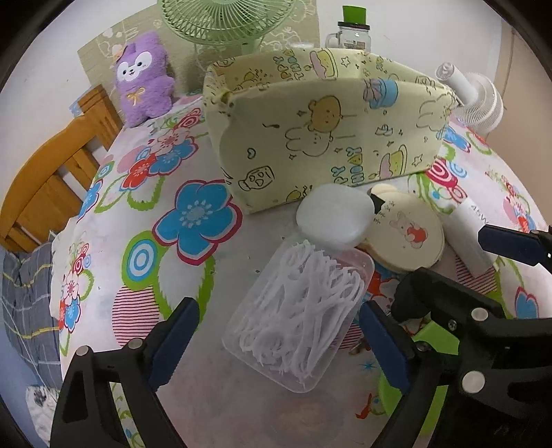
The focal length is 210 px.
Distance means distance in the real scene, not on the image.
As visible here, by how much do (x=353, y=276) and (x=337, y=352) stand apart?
0.05 meters

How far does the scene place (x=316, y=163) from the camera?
135 millimetres

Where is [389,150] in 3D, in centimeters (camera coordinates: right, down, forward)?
(8.5, -7.0, 13.7)

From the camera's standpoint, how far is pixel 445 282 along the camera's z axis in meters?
0.07

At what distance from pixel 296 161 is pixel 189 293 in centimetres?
11.8

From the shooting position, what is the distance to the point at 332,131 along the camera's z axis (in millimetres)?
113

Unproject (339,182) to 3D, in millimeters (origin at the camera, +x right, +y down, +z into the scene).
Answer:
(48, -46, 158)

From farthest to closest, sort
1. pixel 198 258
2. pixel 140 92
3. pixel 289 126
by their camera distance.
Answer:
pixel 140 92 > pixel 198 258 > pixel 289 126

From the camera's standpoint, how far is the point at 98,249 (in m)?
0.17

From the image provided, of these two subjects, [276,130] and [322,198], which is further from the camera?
[322,198]

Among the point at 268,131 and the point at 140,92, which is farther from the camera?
the point at 140,92

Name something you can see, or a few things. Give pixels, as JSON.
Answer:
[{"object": "wooden chair", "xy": [45, 186]}, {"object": "green fan", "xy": [224, 20]}, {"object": "purple plush toy", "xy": [143, 79]}]

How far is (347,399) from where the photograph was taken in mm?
96

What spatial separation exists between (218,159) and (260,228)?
0.06m

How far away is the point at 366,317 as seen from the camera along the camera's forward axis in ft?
0.30

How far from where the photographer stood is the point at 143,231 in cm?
17.7

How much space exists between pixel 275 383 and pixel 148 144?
0.36 m

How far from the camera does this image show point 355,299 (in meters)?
0.11
